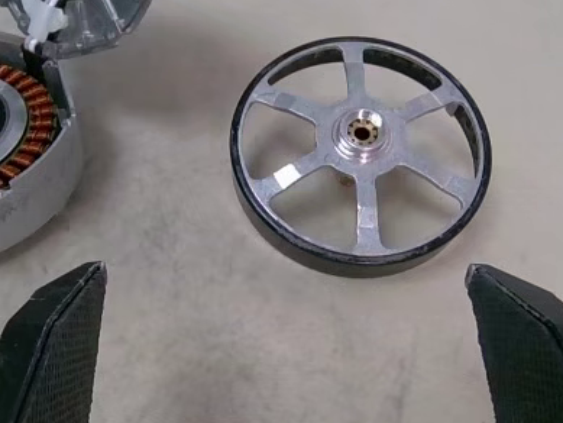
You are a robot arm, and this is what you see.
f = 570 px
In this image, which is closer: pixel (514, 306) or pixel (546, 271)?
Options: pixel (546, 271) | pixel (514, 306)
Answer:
pixel (514, 306)
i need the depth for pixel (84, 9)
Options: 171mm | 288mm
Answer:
171mm
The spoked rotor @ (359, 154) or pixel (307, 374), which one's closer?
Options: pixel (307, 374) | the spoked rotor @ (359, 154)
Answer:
pixel (307, 374)
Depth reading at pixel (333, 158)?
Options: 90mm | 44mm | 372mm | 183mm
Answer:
183mm
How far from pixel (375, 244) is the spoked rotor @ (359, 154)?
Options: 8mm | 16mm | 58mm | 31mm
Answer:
31mm
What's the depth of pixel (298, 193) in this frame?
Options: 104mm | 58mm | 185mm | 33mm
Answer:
185mm
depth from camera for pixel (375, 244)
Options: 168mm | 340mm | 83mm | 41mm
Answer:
168mm
